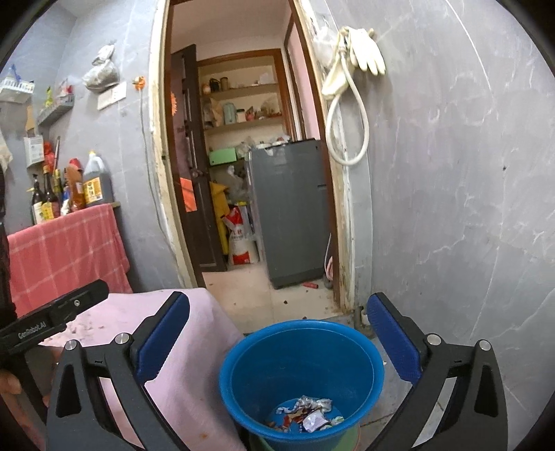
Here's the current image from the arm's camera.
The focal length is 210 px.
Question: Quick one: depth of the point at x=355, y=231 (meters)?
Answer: roughly 0.860 meters

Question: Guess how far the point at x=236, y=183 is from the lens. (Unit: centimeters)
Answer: roughly 174.8 centimeters

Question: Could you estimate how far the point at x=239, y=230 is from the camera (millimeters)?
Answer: roughly 1718 millimeters

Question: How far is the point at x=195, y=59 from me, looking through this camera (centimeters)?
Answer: roughly 126.4 centimeters

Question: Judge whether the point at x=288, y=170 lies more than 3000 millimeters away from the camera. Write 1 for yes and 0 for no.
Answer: 0

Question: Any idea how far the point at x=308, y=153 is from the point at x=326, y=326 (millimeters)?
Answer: roughly 978 millimeters

